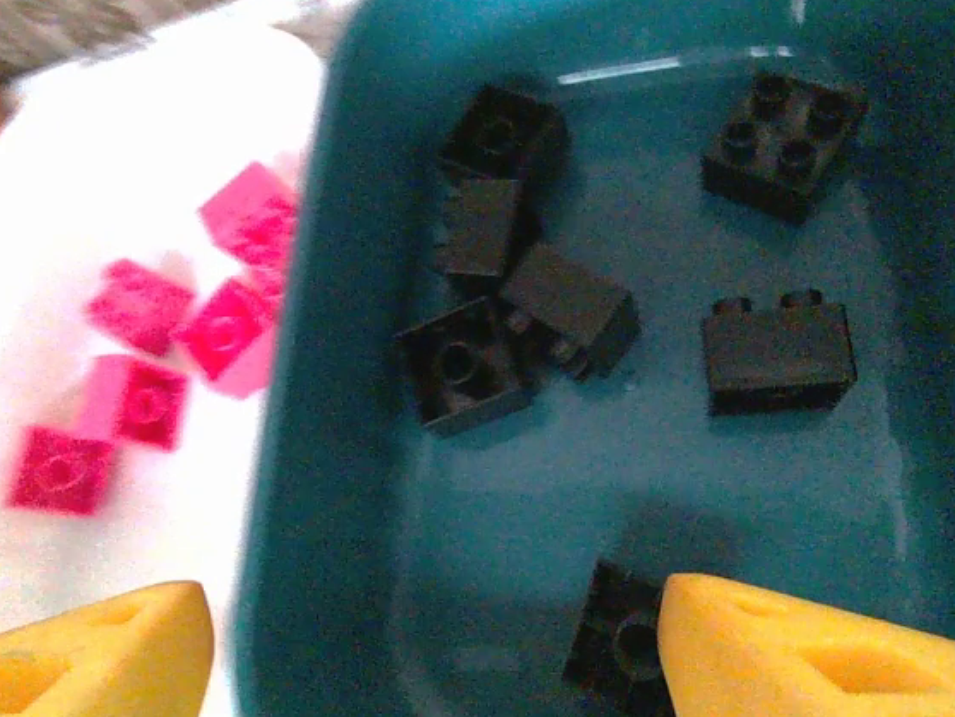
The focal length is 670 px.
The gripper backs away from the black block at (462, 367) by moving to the left.
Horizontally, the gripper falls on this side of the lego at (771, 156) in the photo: left
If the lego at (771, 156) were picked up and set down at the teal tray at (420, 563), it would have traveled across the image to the left.
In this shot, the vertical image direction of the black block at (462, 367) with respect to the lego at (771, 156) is down.
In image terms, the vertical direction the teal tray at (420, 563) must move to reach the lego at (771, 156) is up.
